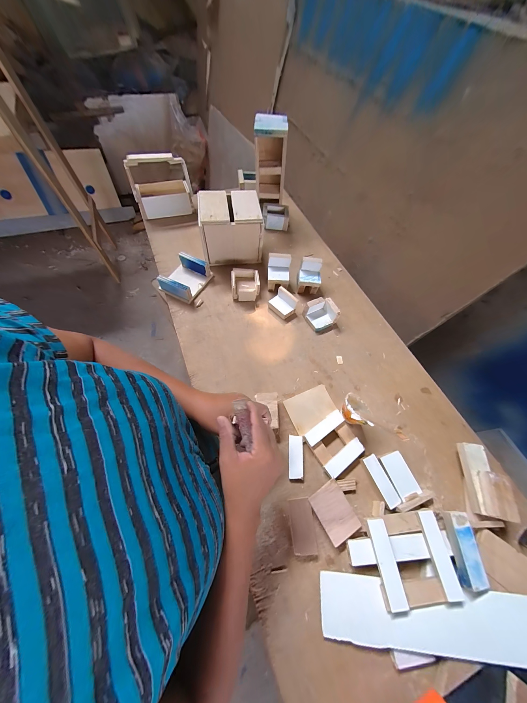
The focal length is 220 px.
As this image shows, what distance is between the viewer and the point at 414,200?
693 millimetres

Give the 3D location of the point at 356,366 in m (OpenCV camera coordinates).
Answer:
(0.224, 0.035, 0.536)

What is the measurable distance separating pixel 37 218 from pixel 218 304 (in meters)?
1.90

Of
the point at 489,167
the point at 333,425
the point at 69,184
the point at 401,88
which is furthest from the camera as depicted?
the point at 69,184

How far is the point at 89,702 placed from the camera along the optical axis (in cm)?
12.6

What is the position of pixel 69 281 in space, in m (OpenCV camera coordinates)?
(-1.272, -0.457, 1.466)

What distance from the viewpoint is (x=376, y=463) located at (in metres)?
0.43

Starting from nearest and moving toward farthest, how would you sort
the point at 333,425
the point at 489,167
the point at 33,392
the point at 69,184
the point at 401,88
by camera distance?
1. the point at 33,392
2. the point at 333,425
3. the point at 489,167
4. the point at 401,88
5. the point at 69,184

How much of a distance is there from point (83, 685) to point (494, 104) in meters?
0.98

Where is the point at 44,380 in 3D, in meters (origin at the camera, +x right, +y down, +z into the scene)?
(-0.184, 0.025, 0.188)

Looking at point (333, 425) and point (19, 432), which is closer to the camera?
point (19, 432)

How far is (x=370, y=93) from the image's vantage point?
0.67 meters

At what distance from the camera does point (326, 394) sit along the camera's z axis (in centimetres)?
48.7

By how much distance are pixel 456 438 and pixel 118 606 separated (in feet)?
1.97

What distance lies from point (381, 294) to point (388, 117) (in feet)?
1.69

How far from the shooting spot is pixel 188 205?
2.373 feet

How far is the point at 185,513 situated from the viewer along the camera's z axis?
0.22 meters

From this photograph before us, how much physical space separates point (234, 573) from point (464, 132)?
976 millimetres

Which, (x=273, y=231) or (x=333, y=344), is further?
(x=273, y=231)

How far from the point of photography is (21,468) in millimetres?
147

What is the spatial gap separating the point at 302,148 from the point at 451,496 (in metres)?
1.27

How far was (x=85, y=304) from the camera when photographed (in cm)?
146.1

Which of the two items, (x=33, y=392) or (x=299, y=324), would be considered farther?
(x=299, y=324)
